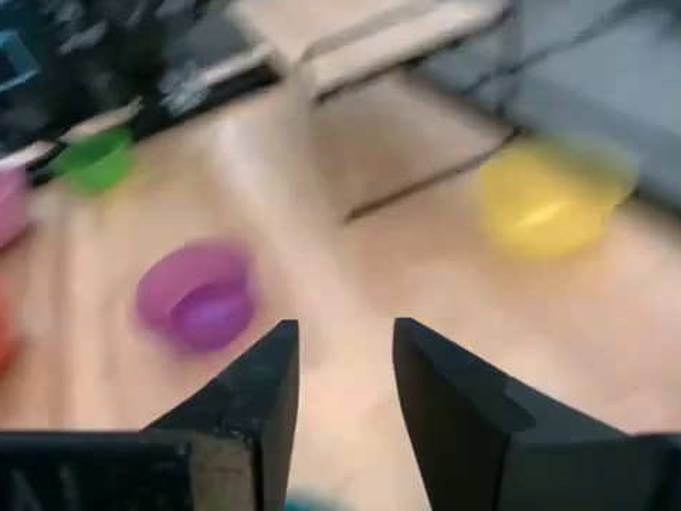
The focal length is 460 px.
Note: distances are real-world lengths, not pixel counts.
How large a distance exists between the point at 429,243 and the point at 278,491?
37.4 centimetres

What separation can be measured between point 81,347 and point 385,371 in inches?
11.95

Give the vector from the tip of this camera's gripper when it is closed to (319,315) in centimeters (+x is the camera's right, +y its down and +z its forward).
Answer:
(-1.9, 3.4, 29.7)

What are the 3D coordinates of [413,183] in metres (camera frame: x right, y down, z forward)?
(0.076, -0.076, 0.497)

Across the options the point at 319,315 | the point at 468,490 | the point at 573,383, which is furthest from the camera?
the point at 319,315

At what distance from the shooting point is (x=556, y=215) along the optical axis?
413mm

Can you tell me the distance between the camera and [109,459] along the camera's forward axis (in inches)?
1.33

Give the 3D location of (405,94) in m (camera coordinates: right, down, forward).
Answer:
(0.084, -0.214, 0.624)

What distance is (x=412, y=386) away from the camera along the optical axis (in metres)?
0.09

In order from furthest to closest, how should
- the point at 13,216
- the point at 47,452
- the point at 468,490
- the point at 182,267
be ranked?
1. the point at 13,216
2. the point at 182,267
3. the point at 468,490
4. the point at 47,452

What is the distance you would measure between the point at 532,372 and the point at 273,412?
31.1 centimetres

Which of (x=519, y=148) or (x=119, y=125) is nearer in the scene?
(x=519, y=148)

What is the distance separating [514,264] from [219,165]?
0.39m

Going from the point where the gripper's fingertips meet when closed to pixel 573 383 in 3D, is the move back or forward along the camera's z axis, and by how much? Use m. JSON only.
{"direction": "forward", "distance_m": 0.215}

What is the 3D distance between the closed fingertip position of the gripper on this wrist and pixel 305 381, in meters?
0.27

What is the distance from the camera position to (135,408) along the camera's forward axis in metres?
0.38

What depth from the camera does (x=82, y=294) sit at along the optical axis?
1.610 ft

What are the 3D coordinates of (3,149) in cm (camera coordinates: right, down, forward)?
(-59.0, -18.6, 75.3)

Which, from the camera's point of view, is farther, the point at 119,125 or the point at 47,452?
the point at 119,125

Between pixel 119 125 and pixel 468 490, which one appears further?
pixel 119 125

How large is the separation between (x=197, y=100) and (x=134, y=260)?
35.5 cm

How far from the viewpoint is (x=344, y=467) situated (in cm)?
31.5

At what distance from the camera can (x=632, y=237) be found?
0.39m

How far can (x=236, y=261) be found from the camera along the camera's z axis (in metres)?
0.46

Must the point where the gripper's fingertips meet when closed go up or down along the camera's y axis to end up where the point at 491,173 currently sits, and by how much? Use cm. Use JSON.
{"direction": "up", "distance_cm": 10.0}

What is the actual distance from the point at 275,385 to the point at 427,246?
0.38 m

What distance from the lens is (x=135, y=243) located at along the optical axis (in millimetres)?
533
